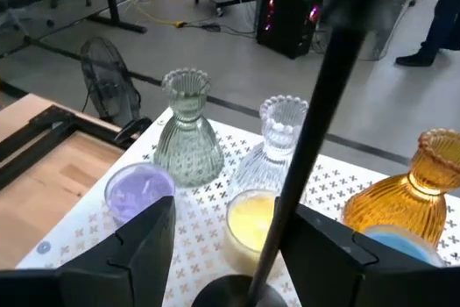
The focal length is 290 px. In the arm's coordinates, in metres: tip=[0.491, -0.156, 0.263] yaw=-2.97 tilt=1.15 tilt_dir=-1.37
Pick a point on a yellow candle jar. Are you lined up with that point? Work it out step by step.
Yellow candle jar: at (252, 204)
Where the gripper would land if it went straight down: (228, 301)
Offset right in the picture ≈ 0.021 m
Offset up in the picture ≈ 0.058 m
Picture right, in the arm's axes = (cos(yaw), sin(yaw)) = (cos(-2.97), sin(-2.97)) = (-0.985, -0.171)
Picture up, in the arm's axes = (-sin(yaw), cos(yaw)) = (0.171, -0.985)
Move = offset right * picture right + offset up * picture up = 0.021 * (-0.985, -0.171) + 0.058 * (0.171, -0.985) = (-0.011, -0.061) m
Target = tip + move = (0.491, -0.156) + (-0.011, -0.061) = (0.480, -0.217) m
Distance to move = sqrt((-0.011)^2 + (-0.061)^2) = 0.062 m
Lined up (within 0.02 m)? 0.062 >= 0.02, so no
